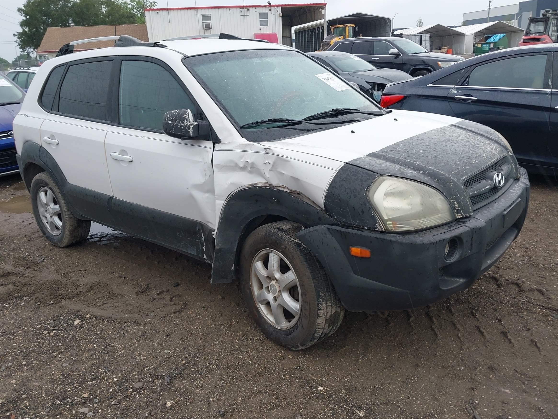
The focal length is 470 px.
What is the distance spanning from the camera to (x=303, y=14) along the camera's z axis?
38.8 meters

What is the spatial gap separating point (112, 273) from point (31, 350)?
1202 mm

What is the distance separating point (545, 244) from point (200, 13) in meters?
34.7

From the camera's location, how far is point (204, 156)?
3.08 m

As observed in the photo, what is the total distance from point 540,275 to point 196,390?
272 centimetres

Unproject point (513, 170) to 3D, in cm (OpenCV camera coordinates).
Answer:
(157, -26, 319)

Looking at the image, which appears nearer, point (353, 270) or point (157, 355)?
point (353, 270)

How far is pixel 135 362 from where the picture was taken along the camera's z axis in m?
2.96

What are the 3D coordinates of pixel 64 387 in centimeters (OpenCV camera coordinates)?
(-125, 104, 277)

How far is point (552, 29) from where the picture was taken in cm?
2900

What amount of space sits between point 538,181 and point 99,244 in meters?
5.27

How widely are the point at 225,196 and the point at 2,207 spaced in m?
5.03

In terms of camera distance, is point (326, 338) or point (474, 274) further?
point (326, 338)

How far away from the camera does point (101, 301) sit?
3789 mm

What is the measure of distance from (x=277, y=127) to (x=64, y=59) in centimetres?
258

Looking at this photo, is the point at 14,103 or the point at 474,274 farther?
the point at 14,103

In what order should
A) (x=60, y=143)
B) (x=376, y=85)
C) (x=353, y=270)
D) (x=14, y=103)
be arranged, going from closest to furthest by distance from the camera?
(x=353, y=270), (x=60, y=143), (x=14, y=103), (x=376, y=85)

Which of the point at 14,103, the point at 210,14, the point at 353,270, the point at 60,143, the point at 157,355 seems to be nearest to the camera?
the point at 353,270

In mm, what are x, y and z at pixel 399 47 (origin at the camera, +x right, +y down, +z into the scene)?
(3698, -4998, 14582)

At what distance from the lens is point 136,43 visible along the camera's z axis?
389 centimetres

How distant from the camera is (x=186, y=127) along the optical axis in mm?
2971

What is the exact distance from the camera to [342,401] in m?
2.53

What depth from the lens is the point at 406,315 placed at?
326 cm
